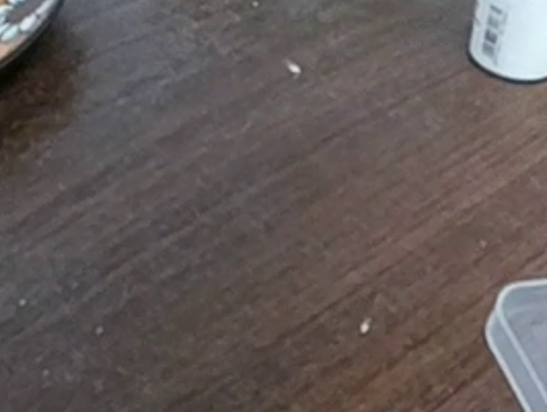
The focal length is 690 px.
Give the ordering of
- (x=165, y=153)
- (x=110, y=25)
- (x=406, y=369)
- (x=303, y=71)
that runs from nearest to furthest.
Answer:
(x=406, y=369) → (x=165, y=153) → (x=303, y=71) → (x=110, y=25)

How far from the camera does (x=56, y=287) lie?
0.584 feet

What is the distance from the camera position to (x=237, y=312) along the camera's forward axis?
168 mm

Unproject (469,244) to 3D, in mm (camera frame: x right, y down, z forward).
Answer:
(52, 9, 180)

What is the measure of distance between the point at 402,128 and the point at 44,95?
128 millimetres

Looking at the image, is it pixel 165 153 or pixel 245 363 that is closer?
pixel 245 363

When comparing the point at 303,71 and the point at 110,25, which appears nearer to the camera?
the point at 303,71

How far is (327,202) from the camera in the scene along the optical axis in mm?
194

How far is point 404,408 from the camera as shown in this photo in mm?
146

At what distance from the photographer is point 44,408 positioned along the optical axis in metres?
0.15

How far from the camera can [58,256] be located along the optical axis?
18.6cm

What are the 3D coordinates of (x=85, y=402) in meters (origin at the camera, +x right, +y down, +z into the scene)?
(-0.044, 0.045, 0.152)

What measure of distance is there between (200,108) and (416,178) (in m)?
0.08

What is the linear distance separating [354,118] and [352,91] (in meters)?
0.01

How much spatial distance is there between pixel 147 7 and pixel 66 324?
0.545 feet

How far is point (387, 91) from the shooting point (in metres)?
0.23

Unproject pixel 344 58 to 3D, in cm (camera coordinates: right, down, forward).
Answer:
(2.5, -5.4, 24.8)

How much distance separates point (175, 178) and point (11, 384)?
0.257 feet

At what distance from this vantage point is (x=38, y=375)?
158mm

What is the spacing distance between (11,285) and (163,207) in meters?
0.05

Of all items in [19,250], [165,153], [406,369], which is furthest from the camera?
[165,153]

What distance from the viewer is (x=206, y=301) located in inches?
6.75
